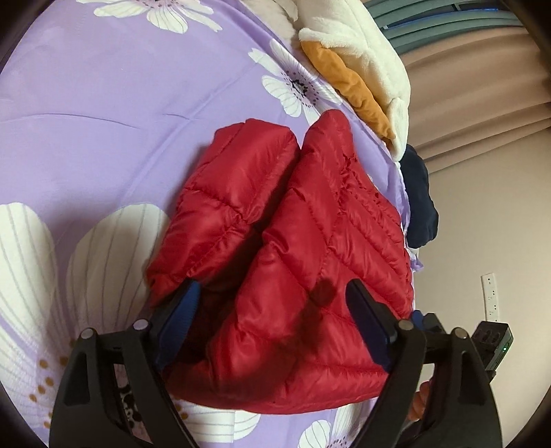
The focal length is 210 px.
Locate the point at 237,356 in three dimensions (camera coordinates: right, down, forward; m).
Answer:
(-0.015, 0.053, 0.073)

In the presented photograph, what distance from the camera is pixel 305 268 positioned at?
0.104 m

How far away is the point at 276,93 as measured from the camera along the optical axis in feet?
0.921

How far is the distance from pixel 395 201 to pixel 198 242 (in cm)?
58.4

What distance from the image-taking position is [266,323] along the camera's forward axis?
8.4 centimetres

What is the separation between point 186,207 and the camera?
0.098 m

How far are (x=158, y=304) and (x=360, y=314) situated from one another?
9.7 cm

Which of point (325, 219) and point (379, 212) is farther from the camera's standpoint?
point (379, 212)

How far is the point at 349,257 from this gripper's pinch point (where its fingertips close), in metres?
0.051

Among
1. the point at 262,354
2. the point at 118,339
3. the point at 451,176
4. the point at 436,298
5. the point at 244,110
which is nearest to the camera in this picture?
the point at 118,339

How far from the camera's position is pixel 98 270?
81mm

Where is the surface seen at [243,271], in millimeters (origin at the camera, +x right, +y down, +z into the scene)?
(-16, 23, 106)

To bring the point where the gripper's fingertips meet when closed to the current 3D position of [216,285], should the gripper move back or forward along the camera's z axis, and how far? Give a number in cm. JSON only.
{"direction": "back", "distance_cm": 3.1}

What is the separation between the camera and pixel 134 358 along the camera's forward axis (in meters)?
0.047

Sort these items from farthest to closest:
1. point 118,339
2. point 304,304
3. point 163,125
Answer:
point 163,125 → point 304,304 → point 118,339

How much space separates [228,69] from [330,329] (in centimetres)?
29.4

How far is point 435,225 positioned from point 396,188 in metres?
0.299

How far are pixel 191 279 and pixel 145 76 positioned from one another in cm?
17.5

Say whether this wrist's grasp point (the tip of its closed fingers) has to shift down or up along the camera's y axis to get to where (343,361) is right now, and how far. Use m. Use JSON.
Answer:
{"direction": "down", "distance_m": 0.049}

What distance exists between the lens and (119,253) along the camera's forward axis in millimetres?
93

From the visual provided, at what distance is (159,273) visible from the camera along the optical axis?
0.299ft

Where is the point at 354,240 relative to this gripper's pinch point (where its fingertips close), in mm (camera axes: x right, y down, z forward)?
(55, -24, 11)

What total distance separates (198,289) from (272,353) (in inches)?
1.77

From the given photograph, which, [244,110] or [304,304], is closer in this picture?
[304,304]

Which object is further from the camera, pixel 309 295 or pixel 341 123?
pixel 341 123

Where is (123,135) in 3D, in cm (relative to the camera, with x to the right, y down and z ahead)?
(-10.4, -6.1, 10.6)

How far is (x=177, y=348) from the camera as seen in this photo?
7.0 centimetres
